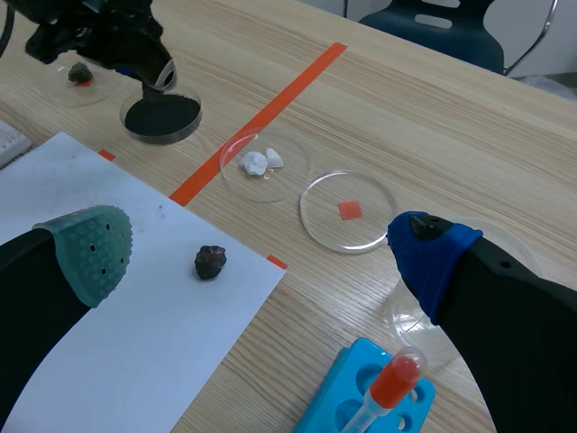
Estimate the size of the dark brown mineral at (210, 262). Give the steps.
Real span: about 2.6 cm
Edges: (210, 246), (210, 278)
Span in the image = 278 - 246 = 32 px
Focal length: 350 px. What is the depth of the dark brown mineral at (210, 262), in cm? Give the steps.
Depth = focal length * real span / span in the image = 350 * 2.6 / 32 = 28.4 cm
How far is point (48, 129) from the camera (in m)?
0.39
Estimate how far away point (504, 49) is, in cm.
140.3
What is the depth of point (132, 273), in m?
0.30
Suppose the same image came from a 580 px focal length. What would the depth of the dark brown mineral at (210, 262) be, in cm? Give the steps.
Depth = focal length * real span / span in the image = 580 * 2.6 / 32 = 47.1 cm
